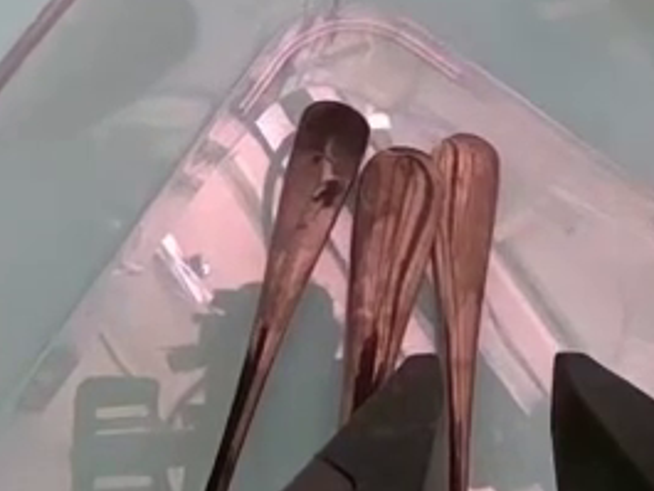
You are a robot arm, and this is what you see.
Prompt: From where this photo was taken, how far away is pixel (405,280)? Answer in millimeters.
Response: Approximately 184 millimeters.

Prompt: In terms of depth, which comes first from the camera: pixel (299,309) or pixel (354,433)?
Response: Pixel (354,433) is closer to the camera.

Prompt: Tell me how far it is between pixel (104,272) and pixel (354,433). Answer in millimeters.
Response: That's roughly 124 millimeters.

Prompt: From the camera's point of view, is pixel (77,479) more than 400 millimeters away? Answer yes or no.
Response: No

